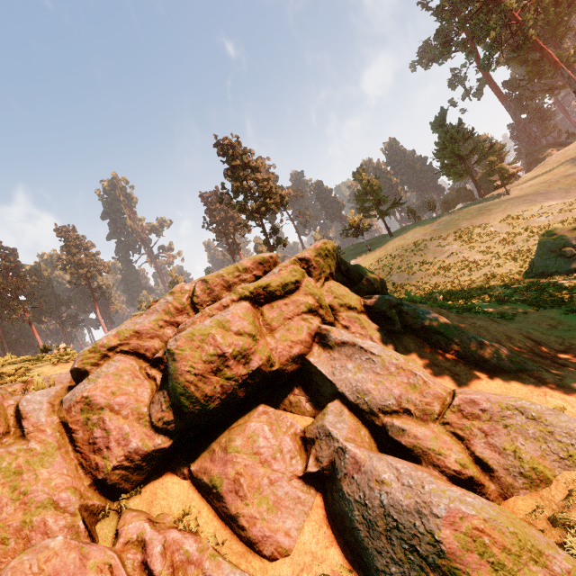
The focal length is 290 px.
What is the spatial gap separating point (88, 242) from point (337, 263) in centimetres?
8197

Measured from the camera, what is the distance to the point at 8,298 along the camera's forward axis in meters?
62.8

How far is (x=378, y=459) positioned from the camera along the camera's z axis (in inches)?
169

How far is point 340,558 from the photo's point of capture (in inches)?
161

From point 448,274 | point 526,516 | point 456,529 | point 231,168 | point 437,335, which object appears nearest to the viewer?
point 456,529

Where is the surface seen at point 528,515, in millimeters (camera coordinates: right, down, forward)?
(3125, 2950, 3738)

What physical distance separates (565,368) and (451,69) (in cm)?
8174

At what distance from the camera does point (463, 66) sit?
65000mm

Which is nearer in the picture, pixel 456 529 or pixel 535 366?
pixel 456 529

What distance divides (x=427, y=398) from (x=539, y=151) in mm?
72649

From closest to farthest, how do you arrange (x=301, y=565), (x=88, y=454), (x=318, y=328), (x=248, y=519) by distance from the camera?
(x=301, y=565) < (x=248, y=519) < (x=88, y=454) < (x=318, y=328)

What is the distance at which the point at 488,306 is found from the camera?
561 inches

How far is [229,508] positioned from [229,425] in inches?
54.8

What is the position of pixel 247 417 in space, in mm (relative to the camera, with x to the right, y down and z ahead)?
(-802, 2587, 5770)

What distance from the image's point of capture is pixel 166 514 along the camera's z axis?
4.79 meters

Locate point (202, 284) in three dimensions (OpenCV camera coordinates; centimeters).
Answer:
(-213, -8, 720)

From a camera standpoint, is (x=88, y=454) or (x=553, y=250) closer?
(x=88, y=454)

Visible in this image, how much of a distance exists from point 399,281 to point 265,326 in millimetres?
25940

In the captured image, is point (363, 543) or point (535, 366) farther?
point (535, 366)

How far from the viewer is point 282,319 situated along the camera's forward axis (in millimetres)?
6852

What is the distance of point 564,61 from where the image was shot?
5169 centimetres

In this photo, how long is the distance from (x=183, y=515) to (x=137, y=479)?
1.04 meters

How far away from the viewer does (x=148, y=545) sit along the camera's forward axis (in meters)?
4.09
